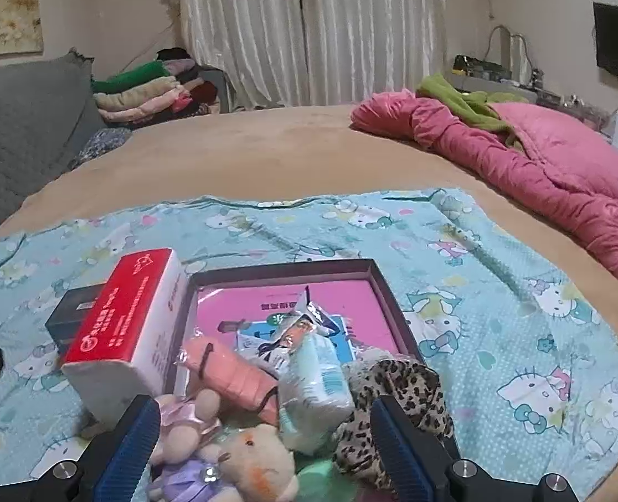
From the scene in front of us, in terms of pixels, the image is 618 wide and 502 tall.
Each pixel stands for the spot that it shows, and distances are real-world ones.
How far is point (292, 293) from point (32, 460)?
34.6cm

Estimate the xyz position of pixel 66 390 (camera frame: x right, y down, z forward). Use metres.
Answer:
(-0.264, 0.144, 0.281)

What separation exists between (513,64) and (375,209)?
3.38 metres

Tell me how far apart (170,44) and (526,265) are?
2866 mm

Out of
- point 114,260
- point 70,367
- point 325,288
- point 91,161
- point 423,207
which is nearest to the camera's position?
point 70,367

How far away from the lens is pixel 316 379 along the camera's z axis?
207 mm

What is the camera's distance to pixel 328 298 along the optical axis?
1.304 ft

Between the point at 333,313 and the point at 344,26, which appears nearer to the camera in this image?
the point at 333,313

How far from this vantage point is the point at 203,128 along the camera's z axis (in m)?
1.40

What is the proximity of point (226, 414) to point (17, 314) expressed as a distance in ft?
1.43

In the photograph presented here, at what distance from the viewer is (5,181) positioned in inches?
31.26

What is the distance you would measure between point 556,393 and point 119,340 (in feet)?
1.38

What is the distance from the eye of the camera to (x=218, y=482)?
6.64 inches

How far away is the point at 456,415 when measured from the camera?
0.26 metres

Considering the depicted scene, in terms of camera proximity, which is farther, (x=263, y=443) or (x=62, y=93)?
(x=62, y=93)

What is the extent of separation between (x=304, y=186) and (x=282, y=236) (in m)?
0.22

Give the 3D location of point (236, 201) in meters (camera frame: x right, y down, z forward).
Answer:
(-0.139, -0.098, 0.652)

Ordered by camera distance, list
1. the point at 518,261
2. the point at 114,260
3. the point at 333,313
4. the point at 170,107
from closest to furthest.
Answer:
the point at 333,313
the point at 518,261
the point at 114,260
the point at 170,107

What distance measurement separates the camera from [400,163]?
0.87 meters

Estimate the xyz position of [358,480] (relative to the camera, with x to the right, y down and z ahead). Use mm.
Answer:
(33, 134, 169)

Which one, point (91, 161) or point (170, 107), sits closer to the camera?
point (91, 161)

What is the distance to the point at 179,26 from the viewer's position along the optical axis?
7.195ft

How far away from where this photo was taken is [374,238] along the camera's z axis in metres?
0.53
